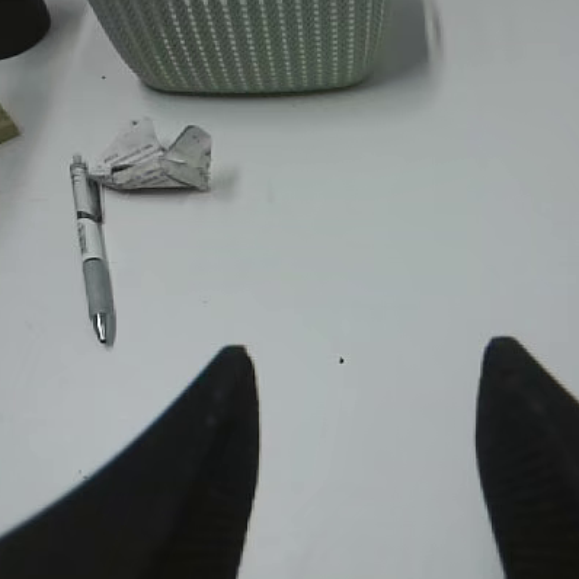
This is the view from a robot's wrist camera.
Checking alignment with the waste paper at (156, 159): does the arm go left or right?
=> left
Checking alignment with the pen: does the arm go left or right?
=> left
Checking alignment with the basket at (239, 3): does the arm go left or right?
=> left
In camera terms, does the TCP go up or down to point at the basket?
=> up
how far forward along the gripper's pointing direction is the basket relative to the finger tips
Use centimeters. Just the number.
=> 35.6
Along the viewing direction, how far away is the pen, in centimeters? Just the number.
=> 41.8
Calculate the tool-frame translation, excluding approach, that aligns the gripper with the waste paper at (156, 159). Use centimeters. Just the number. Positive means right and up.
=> -12.7, -6.2
